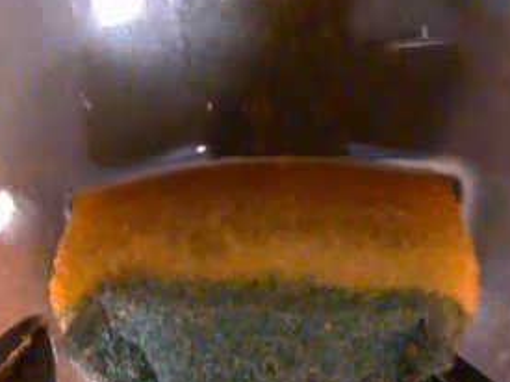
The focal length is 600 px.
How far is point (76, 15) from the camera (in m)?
0.084
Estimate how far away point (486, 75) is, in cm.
8.2
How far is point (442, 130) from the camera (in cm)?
8.6
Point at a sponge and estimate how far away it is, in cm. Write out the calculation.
Position in the image: (264, 280)
Edges: (56, 313), (473, 313)
Span in pixels = 473 − 56 = 417 px
Real span ≈ 5.0 cm
Depth = focal length × real span ÷ span in pixels = 600 × 5.0 ÷ 417 = 7.2 cm
